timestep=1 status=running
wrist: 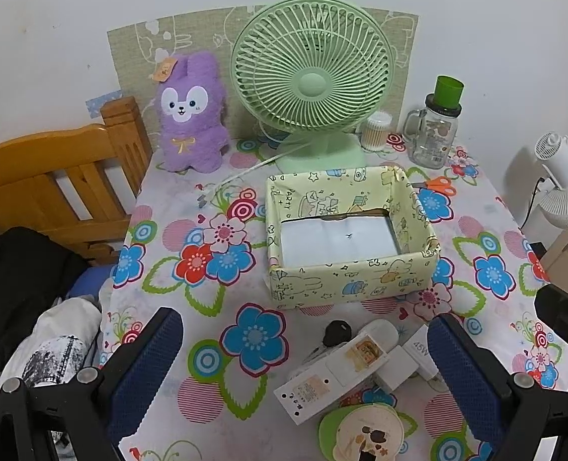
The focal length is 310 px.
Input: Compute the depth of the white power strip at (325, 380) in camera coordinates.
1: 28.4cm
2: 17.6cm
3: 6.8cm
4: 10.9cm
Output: 1
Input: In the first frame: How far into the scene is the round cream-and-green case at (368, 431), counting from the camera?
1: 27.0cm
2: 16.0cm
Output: 1
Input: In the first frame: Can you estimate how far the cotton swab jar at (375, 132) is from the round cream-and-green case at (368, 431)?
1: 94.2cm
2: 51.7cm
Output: 2
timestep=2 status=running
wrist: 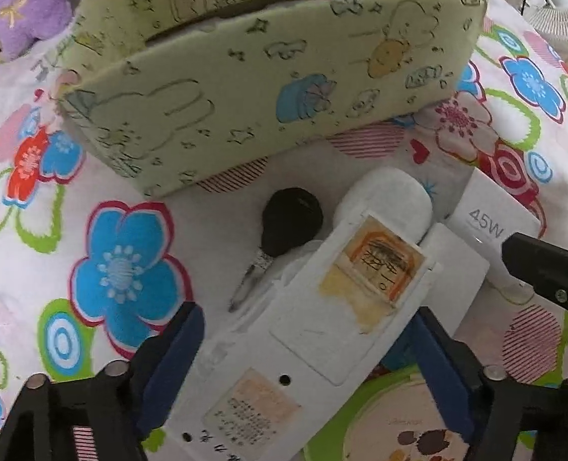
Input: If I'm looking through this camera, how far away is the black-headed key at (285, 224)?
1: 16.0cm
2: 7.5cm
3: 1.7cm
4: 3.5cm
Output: 1
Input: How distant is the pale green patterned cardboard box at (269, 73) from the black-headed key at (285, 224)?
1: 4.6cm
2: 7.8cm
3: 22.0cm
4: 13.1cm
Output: 2
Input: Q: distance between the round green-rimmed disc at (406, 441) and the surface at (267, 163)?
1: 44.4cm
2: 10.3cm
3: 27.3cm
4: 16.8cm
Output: 4
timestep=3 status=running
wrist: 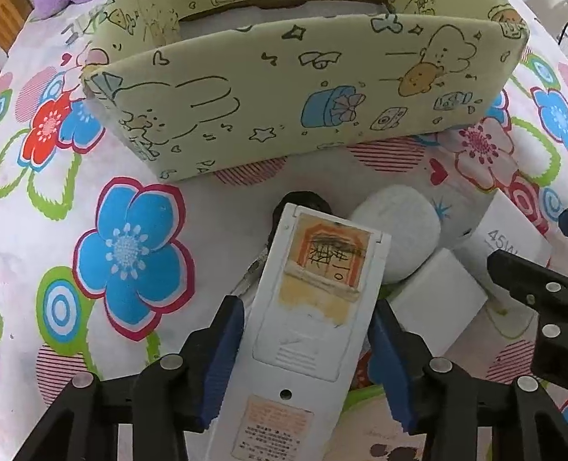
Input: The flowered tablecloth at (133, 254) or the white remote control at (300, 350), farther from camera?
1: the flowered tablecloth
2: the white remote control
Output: 1
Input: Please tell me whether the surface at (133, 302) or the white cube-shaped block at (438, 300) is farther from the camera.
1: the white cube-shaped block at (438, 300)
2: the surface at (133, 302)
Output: 2
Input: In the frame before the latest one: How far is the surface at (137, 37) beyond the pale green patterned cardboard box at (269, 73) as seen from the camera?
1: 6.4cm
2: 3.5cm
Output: 1
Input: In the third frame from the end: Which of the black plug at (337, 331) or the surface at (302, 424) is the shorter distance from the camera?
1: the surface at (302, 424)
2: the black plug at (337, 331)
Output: 1
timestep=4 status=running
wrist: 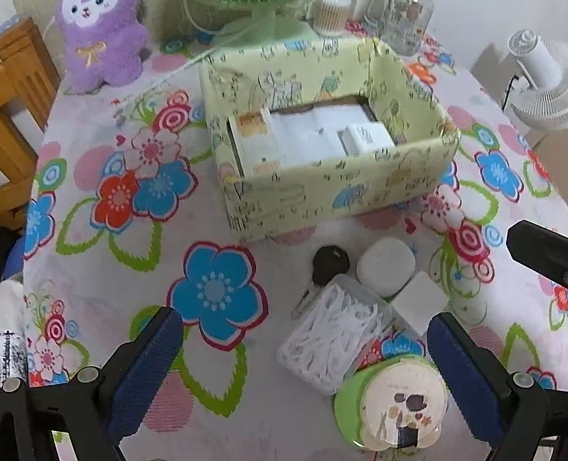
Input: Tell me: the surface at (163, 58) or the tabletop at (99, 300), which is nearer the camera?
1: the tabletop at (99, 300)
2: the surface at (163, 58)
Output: 1
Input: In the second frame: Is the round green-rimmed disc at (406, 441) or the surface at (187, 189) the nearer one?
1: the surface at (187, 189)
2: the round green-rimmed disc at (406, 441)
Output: 2
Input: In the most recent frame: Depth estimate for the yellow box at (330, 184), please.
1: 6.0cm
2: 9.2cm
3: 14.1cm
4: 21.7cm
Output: 4
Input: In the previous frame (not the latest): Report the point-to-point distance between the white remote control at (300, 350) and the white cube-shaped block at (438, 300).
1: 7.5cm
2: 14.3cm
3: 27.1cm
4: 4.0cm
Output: 1
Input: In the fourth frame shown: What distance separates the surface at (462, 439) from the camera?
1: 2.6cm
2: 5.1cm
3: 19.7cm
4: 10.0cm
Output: 3
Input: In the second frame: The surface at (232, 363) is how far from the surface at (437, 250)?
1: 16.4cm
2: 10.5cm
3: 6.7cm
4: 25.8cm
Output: 2
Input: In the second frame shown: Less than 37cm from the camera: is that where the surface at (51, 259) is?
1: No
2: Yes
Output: 2
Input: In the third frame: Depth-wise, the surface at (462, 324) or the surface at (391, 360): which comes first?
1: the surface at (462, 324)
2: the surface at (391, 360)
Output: 2
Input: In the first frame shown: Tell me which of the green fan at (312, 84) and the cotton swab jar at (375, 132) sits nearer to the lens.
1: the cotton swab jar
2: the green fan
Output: 2
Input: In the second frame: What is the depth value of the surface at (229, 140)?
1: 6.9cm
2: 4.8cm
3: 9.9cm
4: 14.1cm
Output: 4
